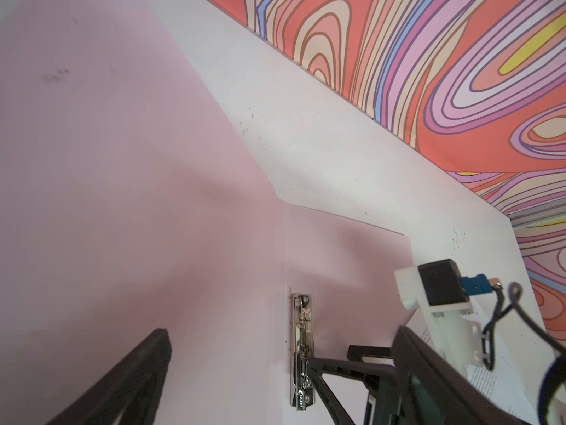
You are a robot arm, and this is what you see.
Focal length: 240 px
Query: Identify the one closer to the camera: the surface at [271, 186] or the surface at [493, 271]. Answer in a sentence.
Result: The surface at [271, 186] is nearer the lens.
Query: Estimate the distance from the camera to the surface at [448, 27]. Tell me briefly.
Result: 39.1 cm, roughly.
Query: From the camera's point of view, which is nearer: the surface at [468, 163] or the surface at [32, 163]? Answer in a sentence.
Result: Pretty sure it's the surface at [32, 163].
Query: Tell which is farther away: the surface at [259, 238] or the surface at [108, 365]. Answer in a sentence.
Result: That would be the surface at [259, 238].
